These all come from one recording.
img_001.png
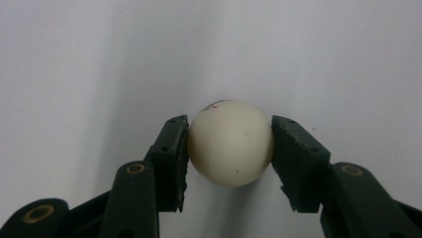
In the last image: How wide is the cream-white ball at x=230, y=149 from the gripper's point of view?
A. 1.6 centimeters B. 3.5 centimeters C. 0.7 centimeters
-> B
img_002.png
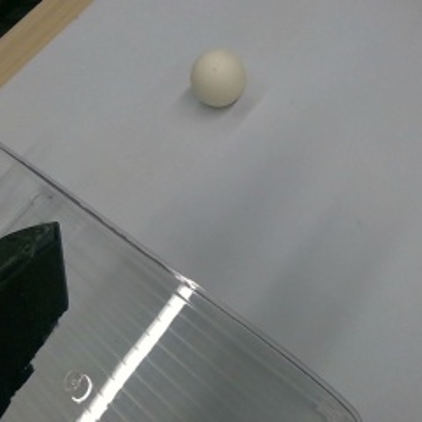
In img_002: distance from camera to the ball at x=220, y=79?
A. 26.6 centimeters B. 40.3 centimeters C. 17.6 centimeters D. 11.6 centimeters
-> A
